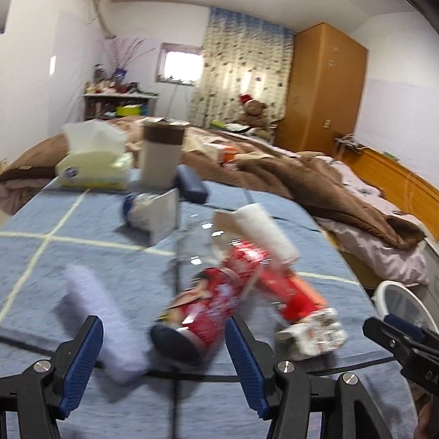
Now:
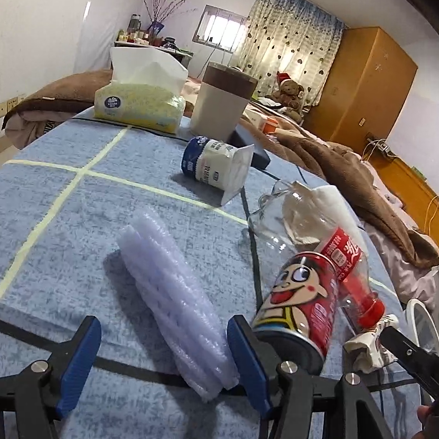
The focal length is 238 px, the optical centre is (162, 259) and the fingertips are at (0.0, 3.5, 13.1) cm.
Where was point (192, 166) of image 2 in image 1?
[128, 218]
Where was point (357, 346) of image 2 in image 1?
[283, 337]
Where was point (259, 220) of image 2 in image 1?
[181, 250]
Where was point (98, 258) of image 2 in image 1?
[58, 295]
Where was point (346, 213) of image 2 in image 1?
[268, 225]
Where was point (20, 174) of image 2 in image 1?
[6, 243]
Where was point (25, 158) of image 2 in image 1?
[9, 230]
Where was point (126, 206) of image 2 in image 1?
[79, 258]
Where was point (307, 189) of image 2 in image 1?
[227, 213]
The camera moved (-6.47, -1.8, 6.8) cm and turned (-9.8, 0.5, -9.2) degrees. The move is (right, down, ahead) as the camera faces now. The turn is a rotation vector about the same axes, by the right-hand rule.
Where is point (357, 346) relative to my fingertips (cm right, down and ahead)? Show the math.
In image 1: (283, 337)
Lens distortion: too large to triangulate
Estimated depth ≈ 14.0 cm
Right of the camera ≈ 16.5 cm
Down from the camera ≈ 7.4 cm
Offset = (right, down, depth) - fingertips = (16.5, 7.4, 14.0) - (0.0, 3.5, 13.1) = (16.5, 3.9, 0.9) cm
Would closing now pinch that exact spot? no
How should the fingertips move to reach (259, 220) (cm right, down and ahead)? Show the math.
In image 1: (181, 250)
Lens distortion: too large to triangulate
Estimated depth ≈ 22.8 cm
Right of the camera ≈ 9.9 cm
Down from the camera ≈ -4.0 cm
Offset = (right, down, depth) - fingertips = (9.9, -4.0, 22.8) - (0.0, 3.5, 13.1) = (9.9, -7.5, 9.7) cm
Would closing now pinch that exact spot? no
